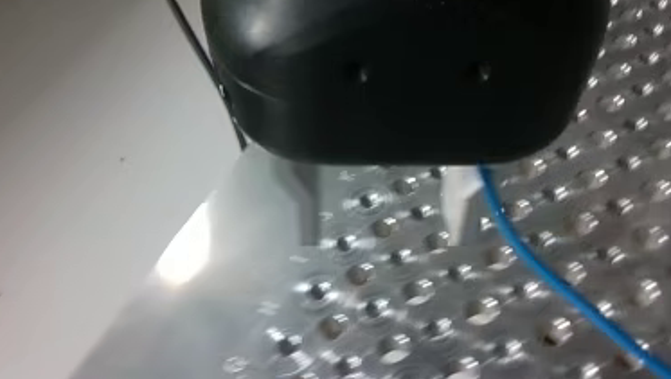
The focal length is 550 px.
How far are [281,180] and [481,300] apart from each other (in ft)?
0.296

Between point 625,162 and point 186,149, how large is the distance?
1185mm

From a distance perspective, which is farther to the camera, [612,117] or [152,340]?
[612,117]

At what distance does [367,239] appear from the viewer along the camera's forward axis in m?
0.187

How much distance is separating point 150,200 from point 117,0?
993 mm

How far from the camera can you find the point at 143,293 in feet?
0.616

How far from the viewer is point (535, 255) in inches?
6.60

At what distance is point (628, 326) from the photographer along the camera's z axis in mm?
150

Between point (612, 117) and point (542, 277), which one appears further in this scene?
point (612, 117)

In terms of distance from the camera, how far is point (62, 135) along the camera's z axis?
4.645 ft

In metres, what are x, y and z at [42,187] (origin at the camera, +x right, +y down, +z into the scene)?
(-0.681, -0.004, 1.289)

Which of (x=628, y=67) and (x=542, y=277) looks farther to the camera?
(x=628, y=67)

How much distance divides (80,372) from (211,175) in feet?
3.467

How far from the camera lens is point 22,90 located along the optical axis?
160.0 cm

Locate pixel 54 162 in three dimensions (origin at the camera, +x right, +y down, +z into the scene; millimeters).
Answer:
(-680, -65, 1348)

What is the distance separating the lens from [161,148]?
4.281 ft

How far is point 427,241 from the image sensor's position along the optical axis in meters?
0.182
